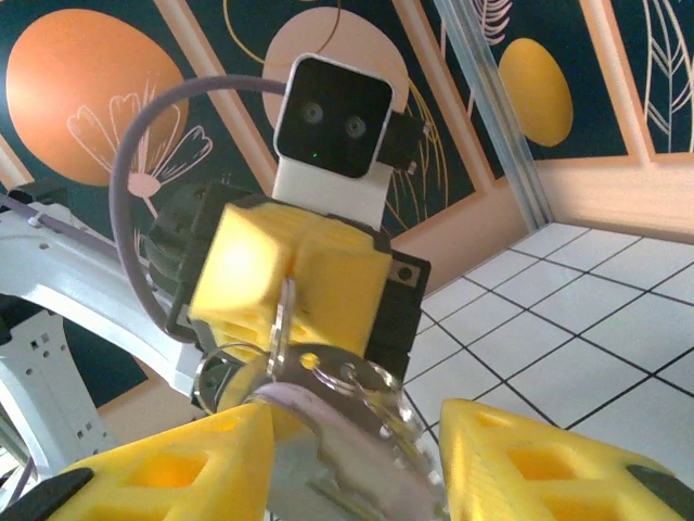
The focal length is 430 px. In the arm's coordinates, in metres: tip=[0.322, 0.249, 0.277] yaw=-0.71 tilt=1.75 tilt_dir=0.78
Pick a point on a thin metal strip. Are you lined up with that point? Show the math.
Thin metal strip: pixel (284, 315)
Where the gripper would land if lowered straight down: (372, 452)
Error right in the image: about -0.006 m
Error up in the image: about 0.010 m
Image right, in the arm's axes = (cos(yaw), sin(yaw)) = (cos(-0.71), sin(-0.71)) = (0.758, -0.652)
Image up, in the arm's axes = (-sin(yaw), cos(yaw)) = (0.652, 0.758)
Move = error right * image right + error up * image up = -0.006 * (0.758, -0.652) + 0.010 * (0.652, 0.758) = (0.002, 0.011) m
Target = tip + move = (0.322, 0.249) + (0.002, 0.011) = (0.324, 0.260) m
Distance to move = sqrt(0.002^2 + 0.011^2) = 0.011 m
Lined up (within 0.02 m)? 0.011 < 0.02, so yes
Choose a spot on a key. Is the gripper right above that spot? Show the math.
Key: pixel (317, 417)
Where the gripper would land if lowered straight down: (372, 452)
Error right in the image: about -0.008 m
Error up in the image: about 0.001 m
Image right, in the arm's axes = (cos(yaw), sin(yaw)) = (cos(-0.71), sin(-0.71)) = (0.758, -0.652)
Image up, in the arm's axes = (-sin(yaw), cos(yaw)) = (0.652, 0.758)
Move = error right * image right + error up * image up = -0.008 * (0.758, -0.652) + 0.001 * (0.652, 0.758) = (-0.005, 0.006) m
Target = tip + move = (0.322, 0.249) + (-0.005, 0.006) = (0.317, 0.255) m
Distance to move = sqrt((-0.005)^2 + 0.006^2) = 0.008 m
Lined up (within 0.02 m)? 0.008 < 0.02, so yes
